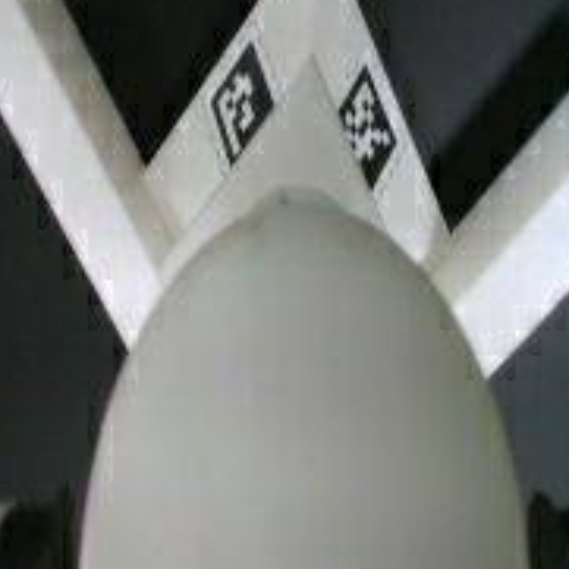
[request] How far is the bulb @ x=306, y=400 from where the picture was taken?
[reply] 67 millimetres.
[request] From the camera, how far is the spot at pixel x=105, y=29?
[reply] 186 millimetres.
[request] Along the viewing direction, how far away is the spot at pixel x=551, y=265?
[reply] 168 millimetres.
[request] What's the depth of the spot at pixel x=454, y=165 in this frame?
[reply] 193 millimetres.
